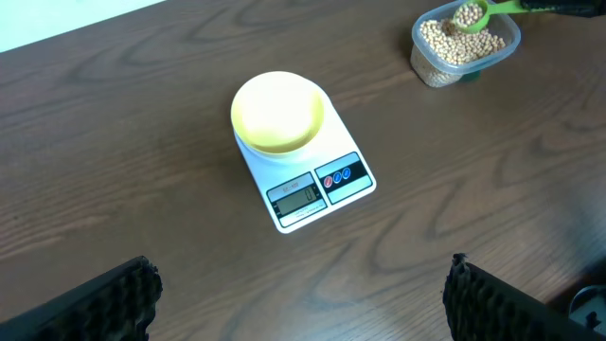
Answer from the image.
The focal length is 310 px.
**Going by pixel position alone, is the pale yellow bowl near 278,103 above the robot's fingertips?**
yes

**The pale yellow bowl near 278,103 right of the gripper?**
no

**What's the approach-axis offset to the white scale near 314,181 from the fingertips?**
approximately 0.303 meters

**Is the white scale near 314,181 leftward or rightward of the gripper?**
right

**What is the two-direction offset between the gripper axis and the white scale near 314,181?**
0.013 meters right, 0.128 meters down

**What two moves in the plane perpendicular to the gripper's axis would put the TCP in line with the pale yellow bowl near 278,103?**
0.037 meters left, 0.034 meters down

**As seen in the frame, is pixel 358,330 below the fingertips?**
yes

